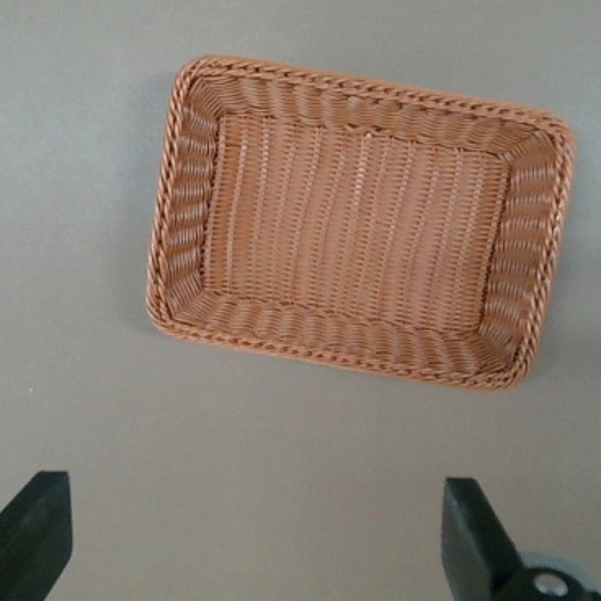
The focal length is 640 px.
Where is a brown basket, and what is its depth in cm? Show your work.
Position in the image: (363, 224)
Edges: (158, 187), (554, 257)
Size in the image = √((554 - 158)² + (257 - 187)²) = 402 px
Actual size ≈ 34.0 cm
Distance = focal length · actual size / size in the image = 640 · 34.0 / 402 = 54.1 cm
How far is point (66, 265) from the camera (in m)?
0.610
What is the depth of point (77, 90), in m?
0.591
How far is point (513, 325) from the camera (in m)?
0.559
